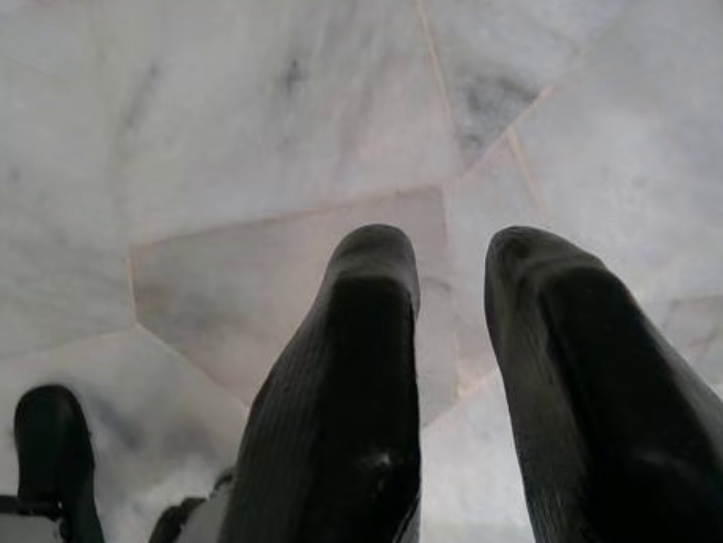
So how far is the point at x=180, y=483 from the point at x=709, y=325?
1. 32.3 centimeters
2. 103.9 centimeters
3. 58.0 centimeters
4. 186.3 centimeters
3
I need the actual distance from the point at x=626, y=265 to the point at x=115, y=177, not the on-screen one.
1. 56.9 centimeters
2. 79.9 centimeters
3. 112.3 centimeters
1
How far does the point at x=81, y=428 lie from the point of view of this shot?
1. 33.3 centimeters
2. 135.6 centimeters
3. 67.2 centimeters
3
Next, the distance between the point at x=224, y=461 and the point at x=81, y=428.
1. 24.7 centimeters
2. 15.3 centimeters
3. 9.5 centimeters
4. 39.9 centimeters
2
